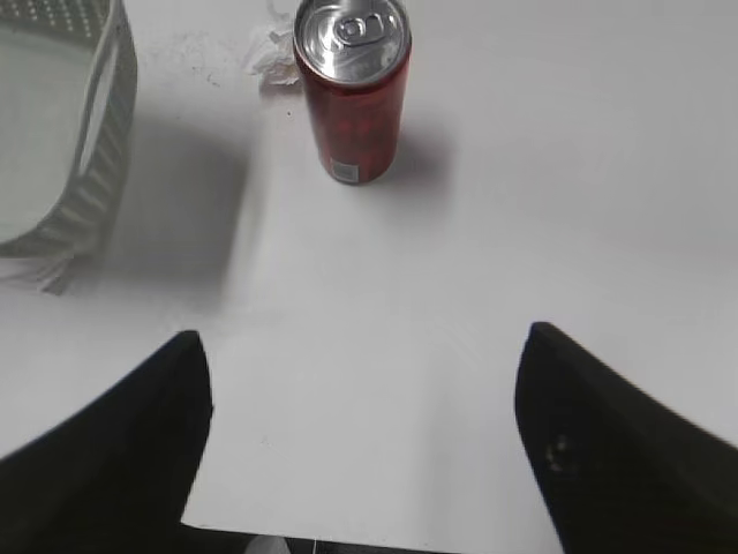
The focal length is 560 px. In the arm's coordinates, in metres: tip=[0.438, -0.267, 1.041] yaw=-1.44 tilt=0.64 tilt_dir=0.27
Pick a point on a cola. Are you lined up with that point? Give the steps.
Cola: pixel (352, 91)
Going straight down, the gripper lands at: (398, 374)
Gap right in the picture ≈ -0.015 m
Gap up in the picture ≈ 0.128 m
Picture right, in the arm's axes = (cos(yaw), sin(yaw)) = (cos(-1.44), sin(-1.44)) = (0.130, -0.991)
Picture up, in the arm's axes = (-sin(yaw), cos(yaw)) = (0.991, 0.130)
Move = gap right × picture right + gap up × picture up = -0.015 × (0.130, -0.991) + 0.128 × (0.991, 0.130) = (0.125, 0.032) m
Goal = tip + move = (0.438, -0.267) + (0.125, 0.032) = (0.563, -0.235) m
Length of the move = √(0.125² + 0.032²) = 0.129 m
Lined up (within 0.02 m)? 0.129 ≥ 0.02, so no
